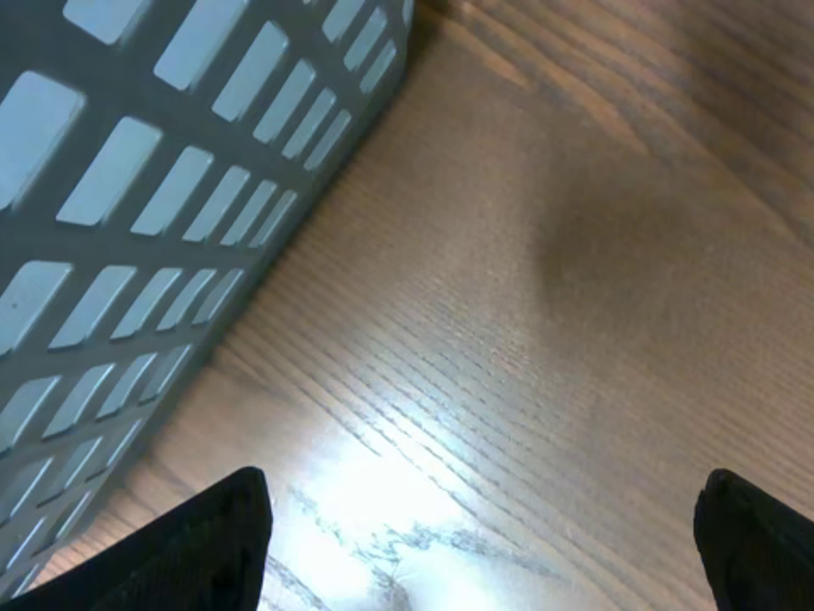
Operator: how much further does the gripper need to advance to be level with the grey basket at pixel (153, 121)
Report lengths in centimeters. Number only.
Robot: 5.4
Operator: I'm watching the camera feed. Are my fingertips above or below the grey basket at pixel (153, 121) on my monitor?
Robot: below
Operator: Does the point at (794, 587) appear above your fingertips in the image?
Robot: no
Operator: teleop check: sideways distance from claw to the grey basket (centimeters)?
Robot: left: 7.0
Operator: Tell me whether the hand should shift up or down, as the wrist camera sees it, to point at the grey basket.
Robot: up
